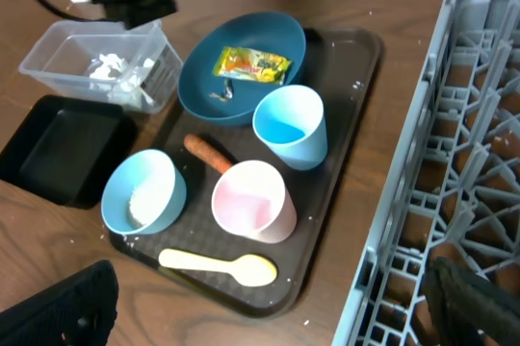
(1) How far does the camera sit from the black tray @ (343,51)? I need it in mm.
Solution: 448
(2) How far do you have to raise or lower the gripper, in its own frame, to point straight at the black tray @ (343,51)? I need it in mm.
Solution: 43 up
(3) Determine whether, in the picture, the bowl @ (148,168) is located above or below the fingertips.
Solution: above
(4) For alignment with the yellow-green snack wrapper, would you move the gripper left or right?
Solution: left
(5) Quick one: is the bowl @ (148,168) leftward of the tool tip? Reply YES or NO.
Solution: YES
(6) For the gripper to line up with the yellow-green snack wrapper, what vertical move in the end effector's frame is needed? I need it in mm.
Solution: 24 up
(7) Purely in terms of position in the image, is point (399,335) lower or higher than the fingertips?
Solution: lower
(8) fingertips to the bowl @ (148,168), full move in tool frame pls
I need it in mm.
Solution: 169 left, 111 down and 336 forward
